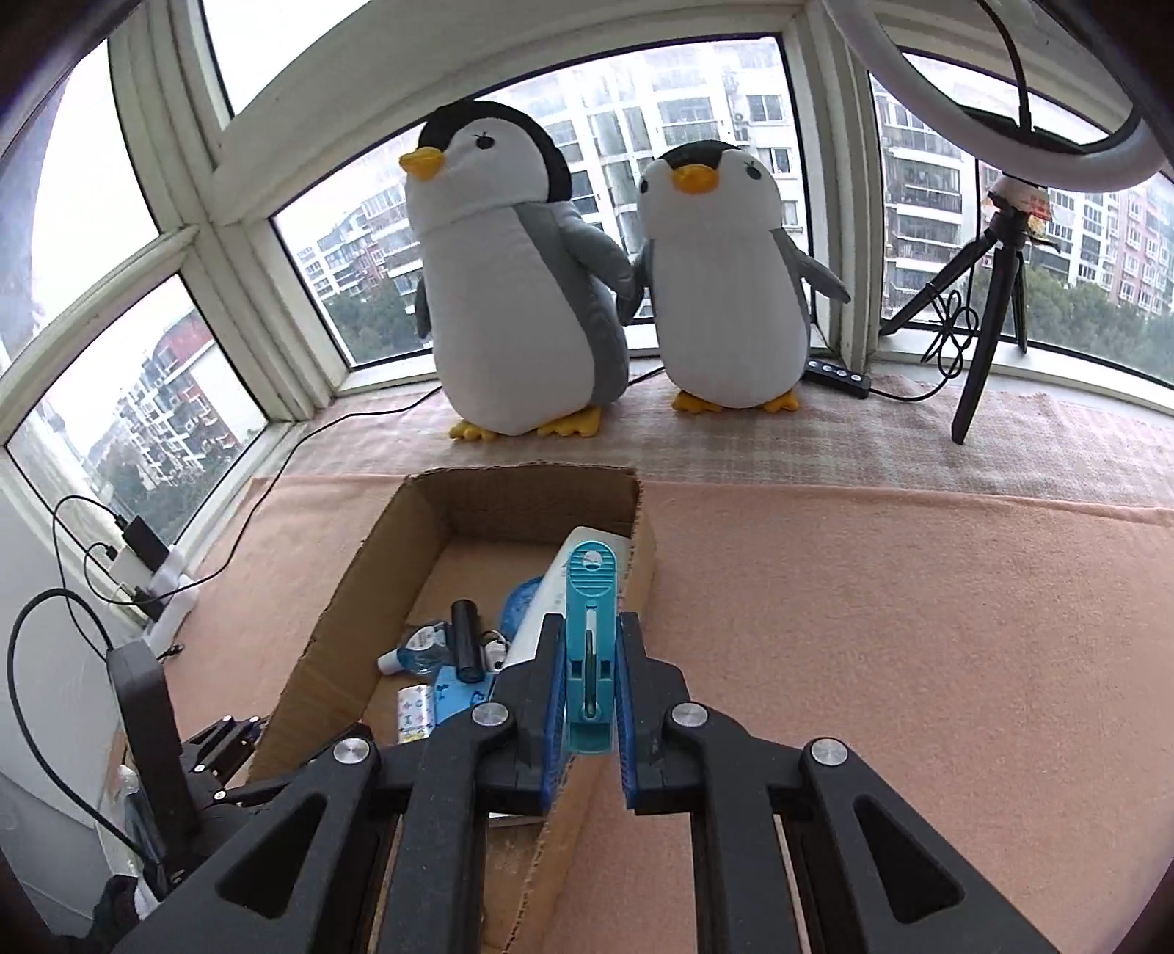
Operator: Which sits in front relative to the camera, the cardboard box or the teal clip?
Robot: The teal clip
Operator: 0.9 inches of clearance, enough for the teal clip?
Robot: Yep
